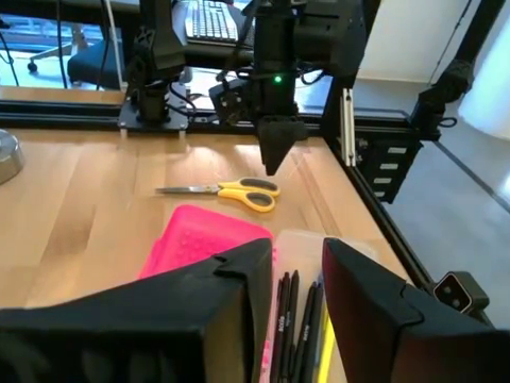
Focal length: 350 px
Would you say the black pen at (303, 334) is farther from the viewer than the scissors at (254, 190), or closer to the viewer? closer
Does the scissors at (254, 190) need to move down or up in the image so that it reaches the black pen at (303, 334)? down
To line up with the scissors at (254, 190), should the gripper head left or head right? left
Is the gripper to the right or left of the black pen at (303, 334) in the image? left
